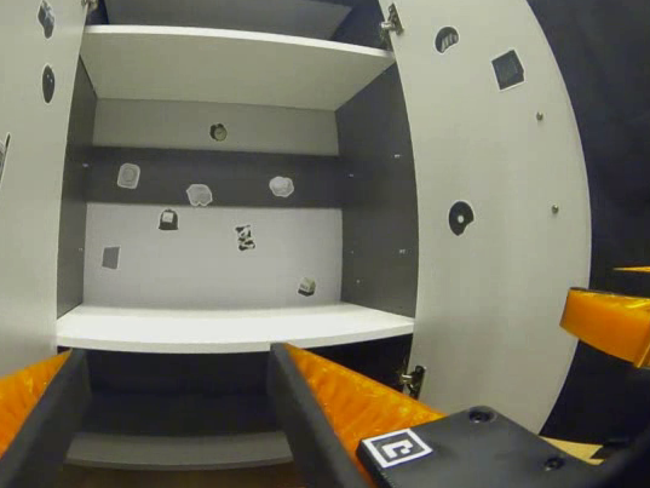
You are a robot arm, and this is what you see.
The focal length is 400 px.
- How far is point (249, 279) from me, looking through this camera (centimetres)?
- About 74.6 cm
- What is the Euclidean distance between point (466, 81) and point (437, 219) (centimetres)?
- About 20.1 cm
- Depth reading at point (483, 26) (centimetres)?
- About 36.9 cm
